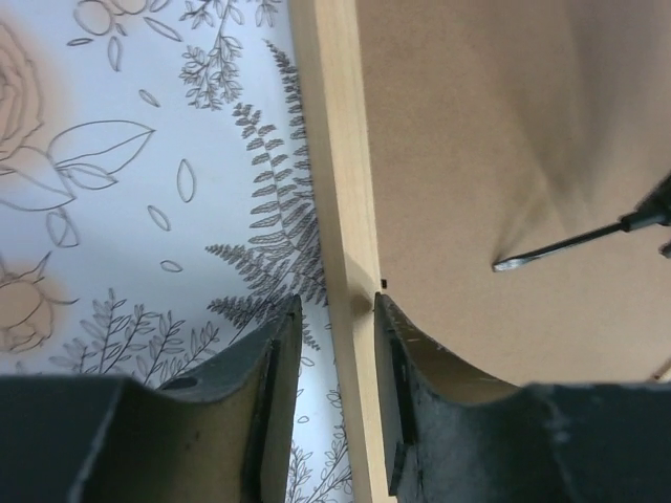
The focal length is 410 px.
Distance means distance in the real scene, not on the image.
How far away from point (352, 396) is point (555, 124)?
170mm

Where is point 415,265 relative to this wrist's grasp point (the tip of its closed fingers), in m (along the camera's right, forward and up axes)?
(0.033, 0.026, 0.014)

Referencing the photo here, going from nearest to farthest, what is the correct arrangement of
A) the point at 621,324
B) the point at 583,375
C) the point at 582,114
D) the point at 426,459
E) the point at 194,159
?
the point at 426,459 → the point at 194,159 → the point at 582,114 → the point at 583,375 → the point at 621,324

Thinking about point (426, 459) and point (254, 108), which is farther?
point (254, 108)

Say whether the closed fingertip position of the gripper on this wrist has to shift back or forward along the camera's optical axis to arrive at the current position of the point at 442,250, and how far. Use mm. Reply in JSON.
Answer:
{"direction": "forward", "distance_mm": 34}

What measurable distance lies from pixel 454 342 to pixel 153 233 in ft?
0.478

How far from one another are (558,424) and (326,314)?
0.436ft

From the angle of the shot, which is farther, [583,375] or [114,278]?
[583,375]

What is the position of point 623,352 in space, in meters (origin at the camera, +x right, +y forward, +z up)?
(0.223, 0.323, -0.079)

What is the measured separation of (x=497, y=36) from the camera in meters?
0.174

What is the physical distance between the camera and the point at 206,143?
0.406 ft

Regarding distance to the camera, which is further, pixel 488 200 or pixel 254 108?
pixel 488 200

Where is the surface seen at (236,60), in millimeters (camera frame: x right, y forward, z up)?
(-32, 124, 58)

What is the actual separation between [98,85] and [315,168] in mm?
67

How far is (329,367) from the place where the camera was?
16.8 centimetres

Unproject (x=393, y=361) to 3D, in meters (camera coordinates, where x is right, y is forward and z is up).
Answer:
(0.011, 0.089, -0.024)

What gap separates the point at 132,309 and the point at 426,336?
0.281 feet

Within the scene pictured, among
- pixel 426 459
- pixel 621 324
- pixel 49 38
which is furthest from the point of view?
pixel 621 324

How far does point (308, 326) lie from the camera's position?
0.520 feet

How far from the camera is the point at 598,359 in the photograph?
0.299m

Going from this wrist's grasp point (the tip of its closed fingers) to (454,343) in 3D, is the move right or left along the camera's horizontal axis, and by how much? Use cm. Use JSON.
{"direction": "right", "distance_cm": 5.7}

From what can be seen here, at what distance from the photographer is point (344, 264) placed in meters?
0.148

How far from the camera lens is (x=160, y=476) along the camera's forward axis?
0.133 ft

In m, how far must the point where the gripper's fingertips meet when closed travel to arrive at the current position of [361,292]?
0.012

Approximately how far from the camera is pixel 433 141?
16.7 centimetres

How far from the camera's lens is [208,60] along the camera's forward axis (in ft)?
0.392

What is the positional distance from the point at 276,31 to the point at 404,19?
0.049 meters
